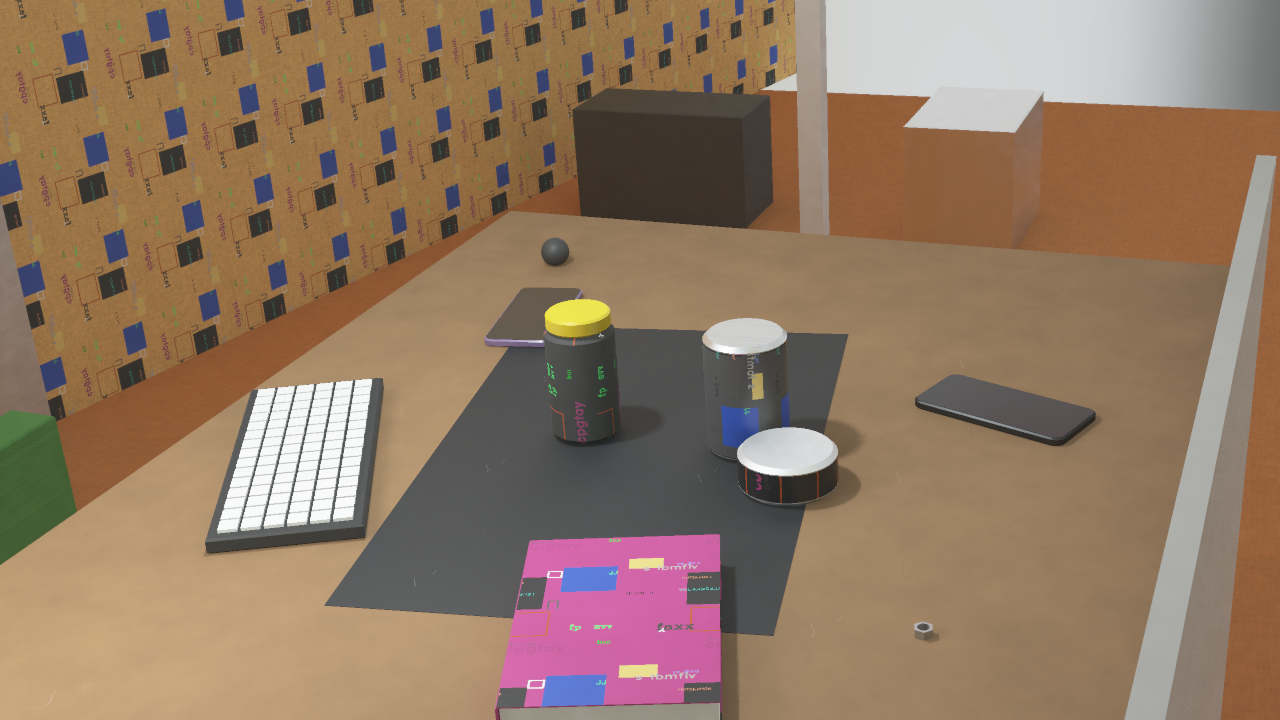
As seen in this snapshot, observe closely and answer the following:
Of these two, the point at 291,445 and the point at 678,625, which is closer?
the point at 678,625

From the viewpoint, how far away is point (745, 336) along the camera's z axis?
139.1cm

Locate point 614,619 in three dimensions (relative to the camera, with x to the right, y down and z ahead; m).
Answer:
(-0.018, 0.185, 1.150)

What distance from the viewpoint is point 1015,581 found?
3.972ft

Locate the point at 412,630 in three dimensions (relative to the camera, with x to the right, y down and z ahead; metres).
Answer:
(-0.170, 0.202, 1.201)

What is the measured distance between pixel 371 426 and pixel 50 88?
2440 mm

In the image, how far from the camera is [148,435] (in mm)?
3662

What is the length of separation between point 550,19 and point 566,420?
12.280ft

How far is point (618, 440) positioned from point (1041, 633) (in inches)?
18.15

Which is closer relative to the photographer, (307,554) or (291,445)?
(307,554)

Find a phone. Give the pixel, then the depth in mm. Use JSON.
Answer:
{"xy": [528, 317], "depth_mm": 1736}

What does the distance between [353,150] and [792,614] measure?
3.43 m

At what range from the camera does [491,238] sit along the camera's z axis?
200.9 centimetres

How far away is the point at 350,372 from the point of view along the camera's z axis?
5.419 ft

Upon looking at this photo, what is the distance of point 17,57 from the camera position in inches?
138.09

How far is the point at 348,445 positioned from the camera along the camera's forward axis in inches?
57.35

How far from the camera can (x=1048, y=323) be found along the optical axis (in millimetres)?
1655

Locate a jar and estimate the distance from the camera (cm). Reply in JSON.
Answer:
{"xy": [582, 371], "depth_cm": 143.0}

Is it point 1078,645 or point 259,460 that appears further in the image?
point 259,460
